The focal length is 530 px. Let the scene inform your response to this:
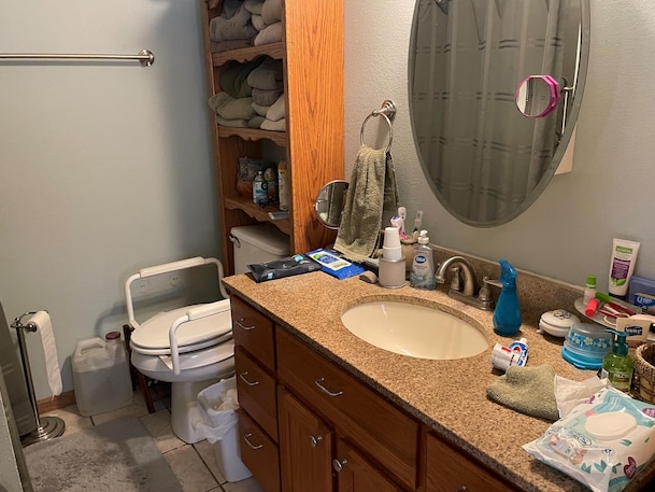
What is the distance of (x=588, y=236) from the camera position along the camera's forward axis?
1.21 m

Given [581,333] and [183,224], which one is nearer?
[581,333]

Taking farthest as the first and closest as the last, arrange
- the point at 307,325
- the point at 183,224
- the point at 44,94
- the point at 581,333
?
the point at 183,224 > the point at 44,94 > the point at 307,325 > the point at 581,333

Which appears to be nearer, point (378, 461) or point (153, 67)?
point (378, 461)

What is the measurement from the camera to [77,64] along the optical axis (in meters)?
2.10

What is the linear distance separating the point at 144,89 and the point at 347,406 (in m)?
1.68

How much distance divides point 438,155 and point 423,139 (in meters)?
0.07

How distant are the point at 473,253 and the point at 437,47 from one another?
0.58 m

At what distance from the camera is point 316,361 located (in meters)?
1.27

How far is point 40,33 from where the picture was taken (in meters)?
2.01

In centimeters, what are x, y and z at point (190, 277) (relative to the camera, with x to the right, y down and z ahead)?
(-66, 15, 257)

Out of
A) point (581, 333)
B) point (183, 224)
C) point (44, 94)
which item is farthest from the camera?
point (183, 224)

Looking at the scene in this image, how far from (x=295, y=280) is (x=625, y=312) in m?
0.87

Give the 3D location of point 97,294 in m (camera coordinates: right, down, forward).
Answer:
(-1.03, 0.22, 2.36)

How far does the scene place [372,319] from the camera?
58.2 inches

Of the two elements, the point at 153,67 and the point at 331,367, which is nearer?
the point at 331,367

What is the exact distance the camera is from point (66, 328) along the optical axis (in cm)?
233

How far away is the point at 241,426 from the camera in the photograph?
180 cm

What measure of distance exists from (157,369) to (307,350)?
0.93 metres

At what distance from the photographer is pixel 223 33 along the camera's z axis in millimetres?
2044

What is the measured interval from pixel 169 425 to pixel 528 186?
1.78 metres

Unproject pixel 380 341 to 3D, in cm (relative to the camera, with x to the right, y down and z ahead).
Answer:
(14, 26, 146)

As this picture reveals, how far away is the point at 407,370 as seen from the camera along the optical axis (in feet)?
3.59
